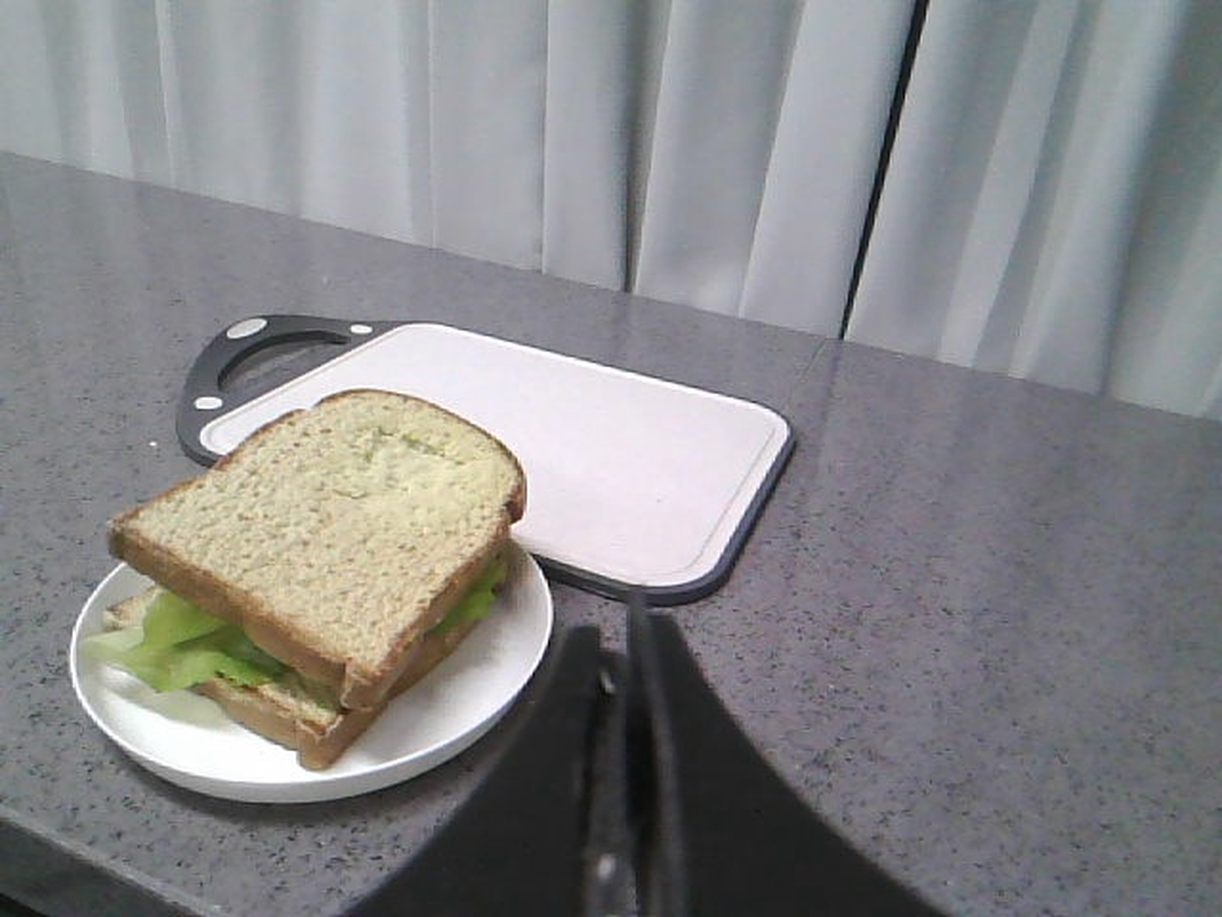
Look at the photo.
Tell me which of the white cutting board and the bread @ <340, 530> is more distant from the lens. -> white cutting board
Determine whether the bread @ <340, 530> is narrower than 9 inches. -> yes
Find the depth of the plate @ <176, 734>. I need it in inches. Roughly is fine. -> 14
